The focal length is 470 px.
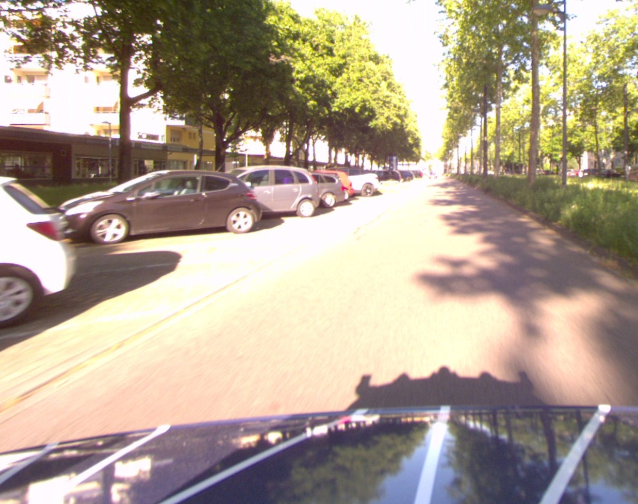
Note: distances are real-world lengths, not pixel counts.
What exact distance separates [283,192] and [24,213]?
9.08 m

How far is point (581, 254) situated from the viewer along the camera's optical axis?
7.78 meters

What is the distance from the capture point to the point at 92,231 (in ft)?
34.2

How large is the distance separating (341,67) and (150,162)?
795 inches

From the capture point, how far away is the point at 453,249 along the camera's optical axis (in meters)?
9.27

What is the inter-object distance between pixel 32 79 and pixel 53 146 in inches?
1050

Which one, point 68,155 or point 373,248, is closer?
point 373,248

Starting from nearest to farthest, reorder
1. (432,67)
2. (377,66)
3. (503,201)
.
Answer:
(503,201)
(432,67)
(377,66)

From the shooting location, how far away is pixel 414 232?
12277 millimetres

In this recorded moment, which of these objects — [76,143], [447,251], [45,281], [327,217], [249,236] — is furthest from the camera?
[76,143]

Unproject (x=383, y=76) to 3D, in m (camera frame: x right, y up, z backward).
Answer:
(7.66, 20.62, -53.58)

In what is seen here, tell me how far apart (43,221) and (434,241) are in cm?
698

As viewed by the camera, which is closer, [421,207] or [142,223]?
[142,223]

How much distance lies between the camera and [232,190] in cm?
1170

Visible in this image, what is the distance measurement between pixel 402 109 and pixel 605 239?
4946 cm

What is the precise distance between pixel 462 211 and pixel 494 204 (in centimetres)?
279

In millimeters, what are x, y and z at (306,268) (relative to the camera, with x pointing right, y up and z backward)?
(-108, -271, -8702)

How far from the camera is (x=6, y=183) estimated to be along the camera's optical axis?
109 feet

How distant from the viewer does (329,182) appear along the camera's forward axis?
63.7 ft

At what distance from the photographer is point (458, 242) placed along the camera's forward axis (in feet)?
33.6

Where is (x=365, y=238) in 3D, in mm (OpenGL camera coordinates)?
(1226, 314, -11692)

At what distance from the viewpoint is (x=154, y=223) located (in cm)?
1095

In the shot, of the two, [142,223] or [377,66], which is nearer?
[142,223]
